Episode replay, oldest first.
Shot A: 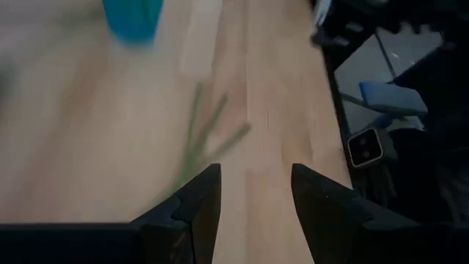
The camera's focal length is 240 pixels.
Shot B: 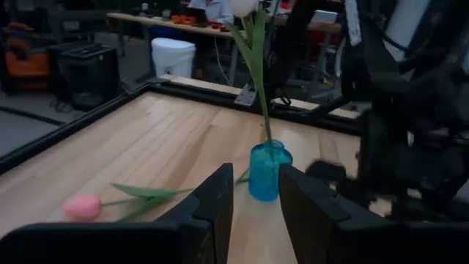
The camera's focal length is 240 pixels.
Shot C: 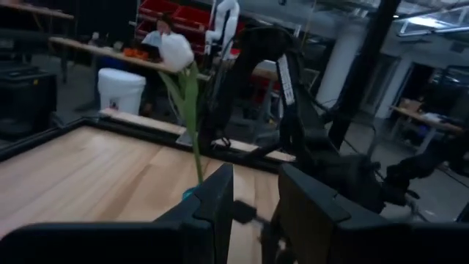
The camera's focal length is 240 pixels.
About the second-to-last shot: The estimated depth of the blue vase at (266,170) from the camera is 369 millimeters.
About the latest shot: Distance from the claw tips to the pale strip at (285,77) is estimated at 352 millimeters.
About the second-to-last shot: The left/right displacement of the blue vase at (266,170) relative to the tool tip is 35 millimeters to the right.
